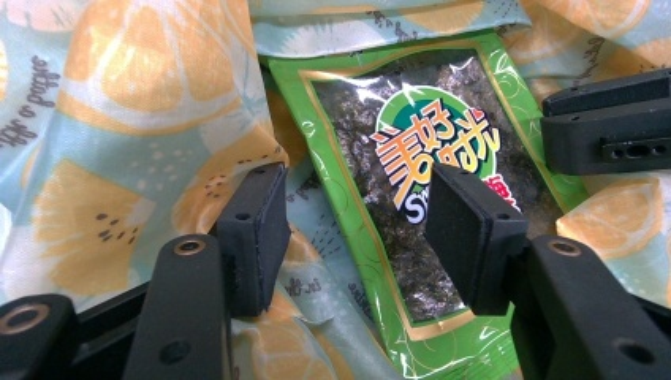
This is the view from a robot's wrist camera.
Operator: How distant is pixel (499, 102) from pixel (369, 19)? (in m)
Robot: approx. 0.06 m
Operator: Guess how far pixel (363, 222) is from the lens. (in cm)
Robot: approx. 11 cm
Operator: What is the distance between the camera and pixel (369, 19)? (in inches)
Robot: approx. 5 in
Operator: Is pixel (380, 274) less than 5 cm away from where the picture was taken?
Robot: no
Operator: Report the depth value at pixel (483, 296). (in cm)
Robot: approx. 8 cm
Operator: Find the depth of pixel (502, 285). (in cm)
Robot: approx. 7 cm
